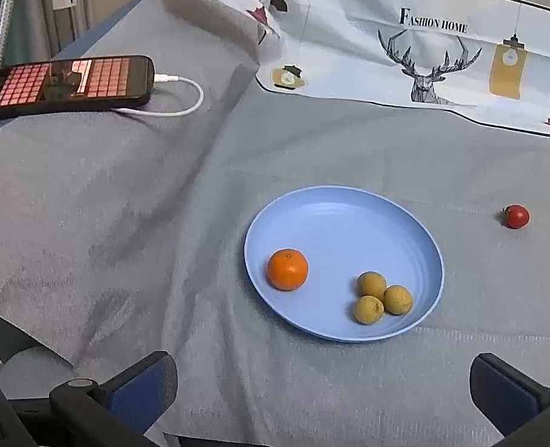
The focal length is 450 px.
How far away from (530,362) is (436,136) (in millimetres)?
364

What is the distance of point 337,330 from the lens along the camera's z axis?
0.391 m

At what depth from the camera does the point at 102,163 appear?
1.064ft

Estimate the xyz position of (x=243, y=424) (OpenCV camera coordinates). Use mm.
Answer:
(-28, 159, 335)

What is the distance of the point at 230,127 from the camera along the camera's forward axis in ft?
1.971

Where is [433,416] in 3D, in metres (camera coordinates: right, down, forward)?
(0.131, 0.163, 0.339)

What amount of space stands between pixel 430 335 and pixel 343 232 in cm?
14.3

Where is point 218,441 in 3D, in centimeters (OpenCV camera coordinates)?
(-4.8, 17.2, 32.9)

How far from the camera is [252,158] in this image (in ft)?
1.850

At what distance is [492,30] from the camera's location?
673 mm

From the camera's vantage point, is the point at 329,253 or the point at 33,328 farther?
the point at 329,253

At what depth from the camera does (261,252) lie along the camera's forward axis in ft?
1.451

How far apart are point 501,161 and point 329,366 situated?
0.420 metres

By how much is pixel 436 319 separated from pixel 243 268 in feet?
0.632

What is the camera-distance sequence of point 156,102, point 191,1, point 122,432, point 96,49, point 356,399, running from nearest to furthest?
point 122,432
point 356,399
point 156,102
point 96,49
point 191,1

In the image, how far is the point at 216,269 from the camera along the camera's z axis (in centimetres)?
43.2

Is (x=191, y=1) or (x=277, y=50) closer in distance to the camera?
(x=191, y=1)

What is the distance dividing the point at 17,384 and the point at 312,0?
0.687m

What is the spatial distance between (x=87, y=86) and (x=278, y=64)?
43.5 cm

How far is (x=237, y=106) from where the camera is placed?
2.085 ft

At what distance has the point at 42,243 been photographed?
0.266m

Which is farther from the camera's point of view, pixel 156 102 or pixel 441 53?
pixel 441 53

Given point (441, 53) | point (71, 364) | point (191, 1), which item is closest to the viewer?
point (71, 364)
